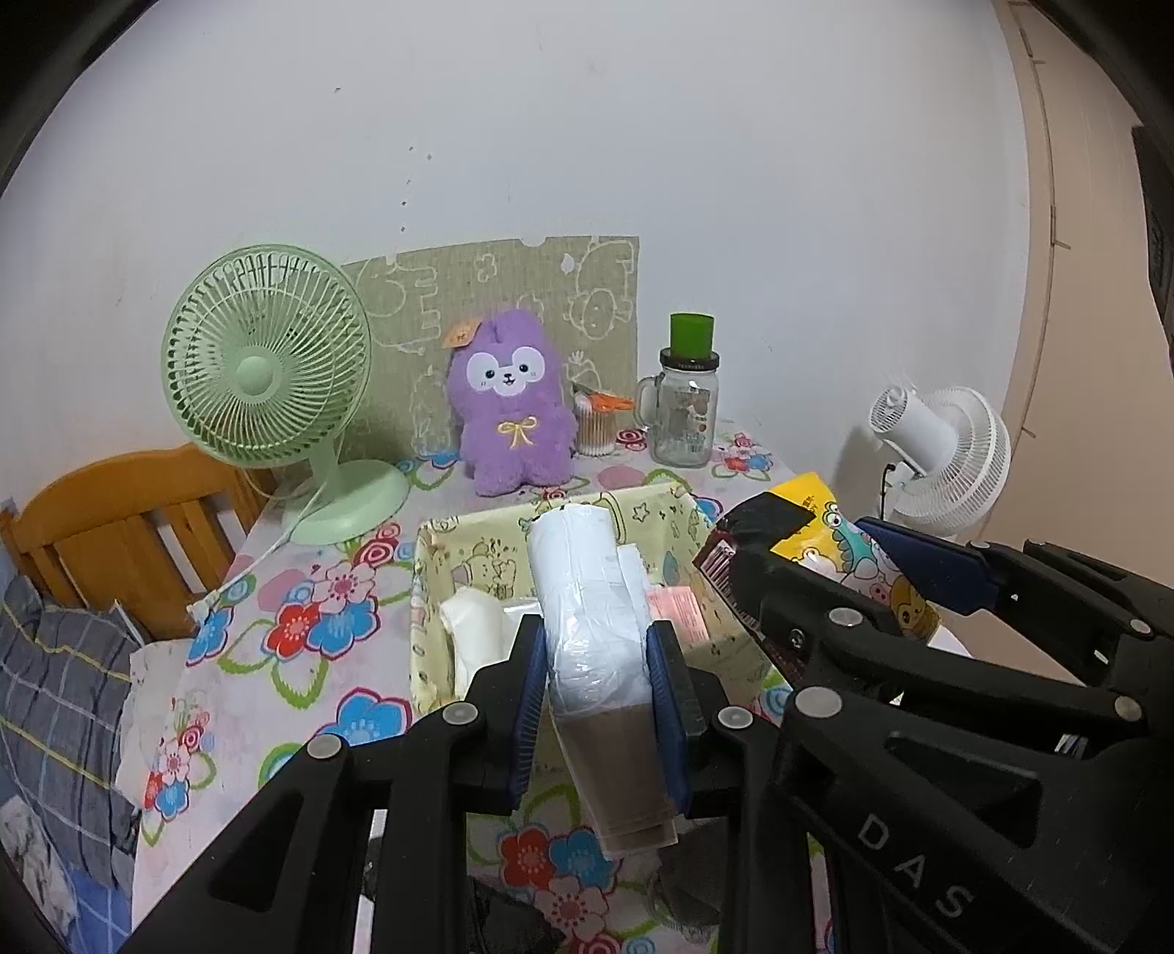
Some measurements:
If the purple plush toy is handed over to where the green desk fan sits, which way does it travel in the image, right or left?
left
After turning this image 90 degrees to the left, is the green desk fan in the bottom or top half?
bottom
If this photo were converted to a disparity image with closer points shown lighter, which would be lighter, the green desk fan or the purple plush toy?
the green desk fan
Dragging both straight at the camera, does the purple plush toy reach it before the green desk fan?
no
